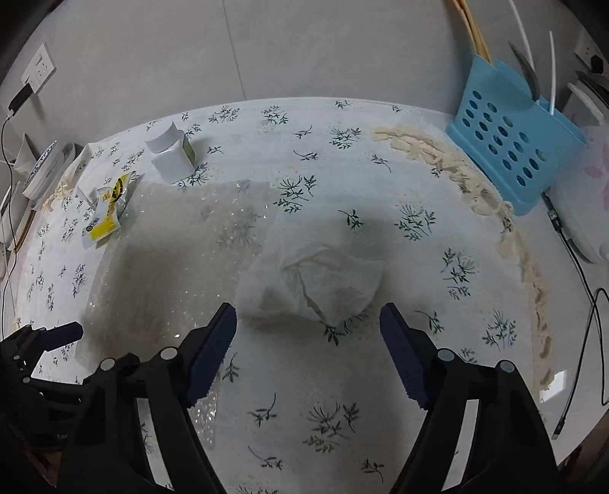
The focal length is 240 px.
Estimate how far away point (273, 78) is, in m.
0.263
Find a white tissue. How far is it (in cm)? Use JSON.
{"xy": [314, 282], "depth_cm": 16.4}
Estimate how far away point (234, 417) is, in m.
0.134
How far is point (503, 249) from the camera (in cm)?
17.6
